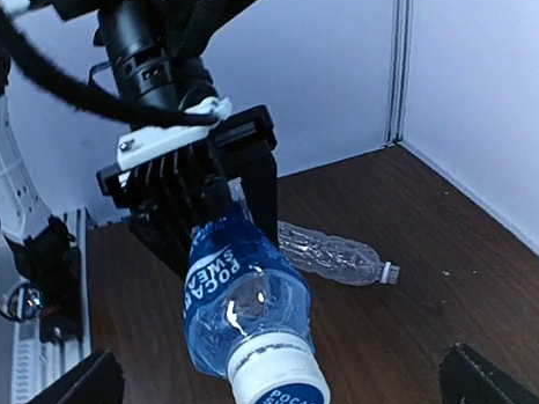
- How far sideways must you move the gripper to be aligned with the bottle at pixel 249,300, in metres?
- left by 0.012 metres
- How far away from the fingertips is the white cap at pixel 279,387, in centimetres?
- 1.6 centimetres
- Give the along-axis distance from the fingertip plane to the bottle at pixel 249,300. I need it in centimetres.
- 4.6 centimetres
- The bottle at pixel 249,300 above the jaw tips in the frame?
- yes
